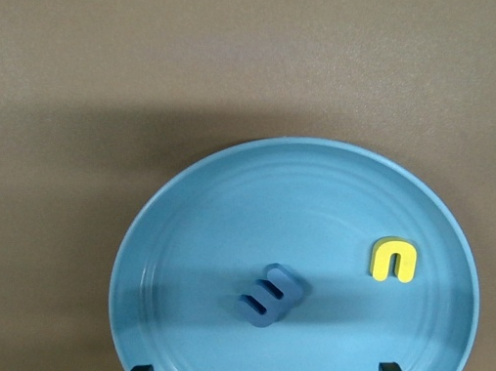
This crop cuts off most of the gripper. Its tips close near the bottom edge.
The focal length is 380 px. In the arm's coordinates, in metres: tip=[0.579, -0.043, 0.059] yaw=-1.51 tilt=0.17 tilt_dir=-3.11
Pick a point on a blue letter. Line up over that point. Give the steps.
Blue letter: at (272, 293)
Spot straight below the gripper: (272, 309)
Gap right in the picture ≈ 0.001 m
Gap up in the picture ≈ 0.009 m
Picture right, in the arm's axes = (cos(yaw), sin(yaw)) = (cos(-1.51), sin(-1.51)) = (0.061, -0.998)
Picture up, in the arm's axes = (-sin(yaw), cos(yaw)) = (0.998, 0.061)
Move = gap right * picture right + gap up * picture up = 0.001 * (0.061, -0.998) + 0.009 * (0.998, 0.061) = (0.009, 0.000) m
Goal = tip + move = (0.579, -0.043) + (0.009, 0.000) = (0.588, -0.043) m
Length of the move = sqrt(0.009^2 + 0.000^2) = 0.009 m
Lined up to begin with (within 0.02 m)? 0.009 < 0.02, so yes
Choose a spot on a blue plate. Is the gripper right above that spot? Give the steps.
Blue plate: at (173, 239)
Spot straight below the gripper: (272, 309)
Gap right in the picture ≈ -0.052 m
Gap up in the picture ≈ 0.042 m
Picture right, in the arm's axes = (cos(yaw), sin(yaw)) = (cos(-1.51), sin(-1.51)) = (0.061, -0.998)
Picture up, in the arm's axes = (-sin(yaw), cos(yaw)) = (0.998, 0.061)
Move = gap right * picture right + gap up * picture up = -0.052 * (0.061, -0.998) + 0.042 * (0.998, 0.061) = (0.039, 0.054) m
Goal = tip + move = (0.579, -0.043) + (0.039, 0.054) = (0.618, 0.011) m
Length of the move = sqrt(0.039^2 + 0.054^2) = 0.067 m
Lined up (within 0.02 m)? 0.067 >= 0.02, so no
